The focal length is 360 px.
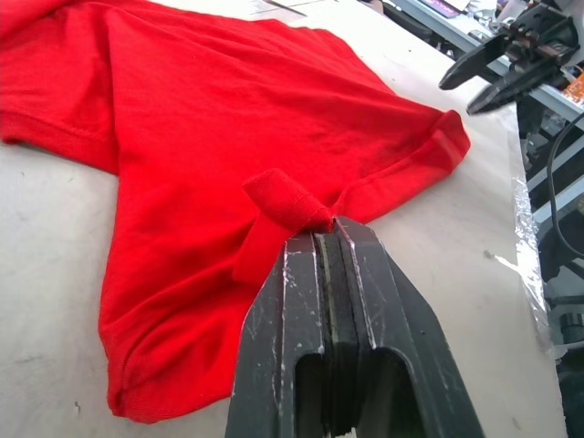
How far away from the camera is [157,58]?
0.880ft

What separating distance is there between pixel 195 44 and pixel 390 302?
30.6 cm

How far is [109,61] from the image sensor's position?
0.805ft

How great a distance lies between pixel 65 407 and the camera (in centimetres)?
11.4

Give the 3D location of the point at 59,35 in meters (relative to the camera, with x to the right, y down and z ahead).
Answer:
(-0.157, -0.123, 0.241)

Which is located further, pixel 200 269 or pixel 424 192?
pixel 424 192

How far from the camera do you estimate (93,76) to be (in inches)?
8.91

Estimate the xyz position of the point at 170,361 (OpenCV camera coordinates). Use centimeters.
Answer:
(-4.4, 5.2, 12.9)

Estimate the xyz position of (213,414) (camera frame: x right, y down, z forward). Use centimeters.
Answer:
(-2.8, 7.0, 12.6)

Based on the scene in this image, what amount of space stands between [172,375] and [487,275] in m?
0.219

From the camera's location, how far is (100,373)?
0.406 ft

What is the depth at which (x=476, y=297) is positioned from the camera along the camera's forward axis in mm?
229

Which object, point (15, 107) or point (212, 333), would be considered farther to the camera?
point (15, 107)

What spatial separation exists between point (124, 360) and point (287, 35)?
1.270 ft

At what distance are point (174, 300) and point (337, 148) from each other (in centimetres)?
18.4

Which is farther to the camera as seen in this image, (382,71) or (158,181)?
(382,71)

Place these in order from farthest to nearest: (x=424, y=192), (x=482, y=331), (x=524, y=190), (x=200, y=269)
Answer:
(x=524, y=190)
(x=424, y=192)
(x=482, y=331)
(x=200, y=269)

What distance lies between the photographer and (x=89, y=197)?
0.564ft

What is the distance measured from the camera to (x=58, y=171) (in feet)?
0.577

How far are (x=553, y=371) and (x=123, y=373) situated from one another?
23.1cm

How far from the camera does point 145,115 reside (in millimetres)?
216

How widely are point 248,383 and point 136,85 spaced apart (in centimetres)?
23.2

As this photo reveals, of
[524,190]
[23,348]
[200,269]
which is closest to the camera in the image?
[23,348]
